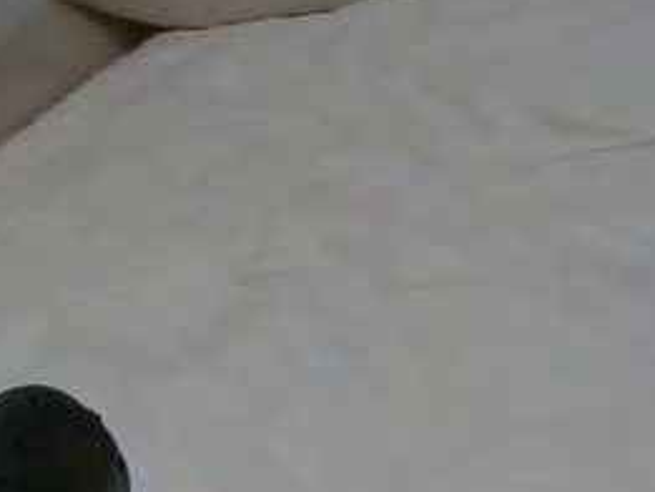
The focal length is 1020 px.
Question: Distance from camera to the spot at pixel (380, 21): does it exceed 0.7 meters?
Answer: yes

